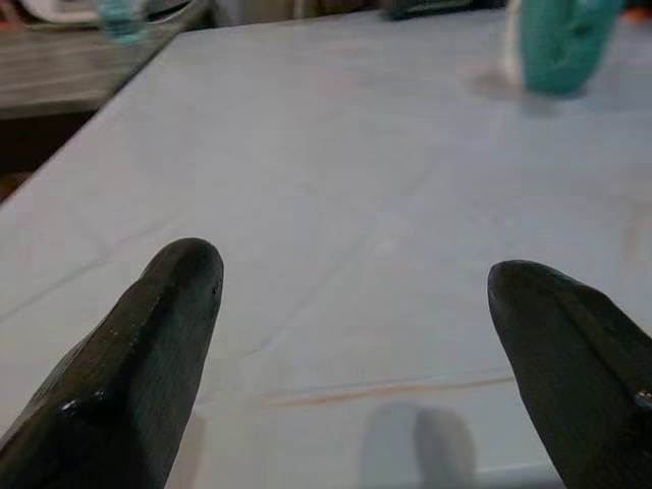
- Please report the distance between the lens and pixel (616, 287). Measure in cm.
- Around 17.5cm.
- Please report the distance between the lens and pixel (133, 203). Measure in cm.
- Around 26.2cm.
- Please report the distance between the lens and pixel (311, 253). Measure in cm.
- Around 20.9cm.
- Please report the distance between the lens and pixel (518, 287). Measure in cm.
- Around 8.8cm.
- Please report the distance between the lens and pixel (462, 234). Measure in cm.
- Around 21.1cm.
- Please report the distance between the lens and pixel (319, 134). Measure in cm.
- Around 31.9cm.
